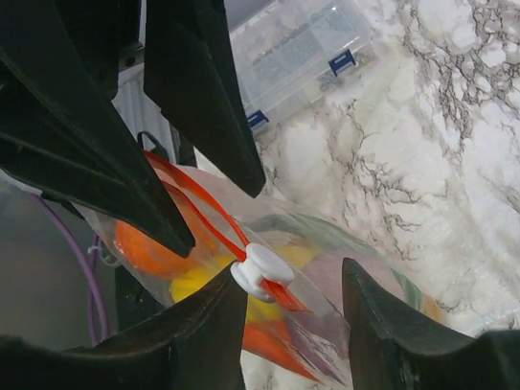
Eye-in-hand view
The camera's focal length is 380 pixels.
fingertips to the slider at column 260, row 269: 44 mm
